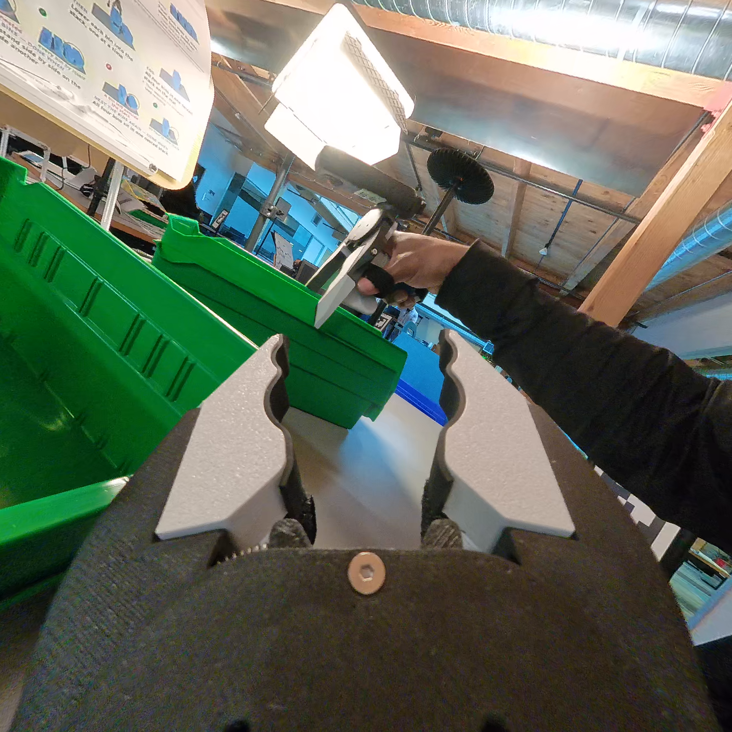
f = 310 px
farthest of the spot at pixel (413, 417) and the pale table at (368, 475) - The spot at pixel (413, 417).
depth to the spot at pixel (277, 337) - 12.4 cm.
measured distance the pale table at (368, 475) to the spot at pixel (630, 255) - 195.8 cm.
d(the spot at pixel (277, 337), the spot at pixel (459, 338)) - 7.3 cm.
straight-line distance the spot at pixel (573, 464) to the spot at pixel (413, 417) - 62.1 cm.
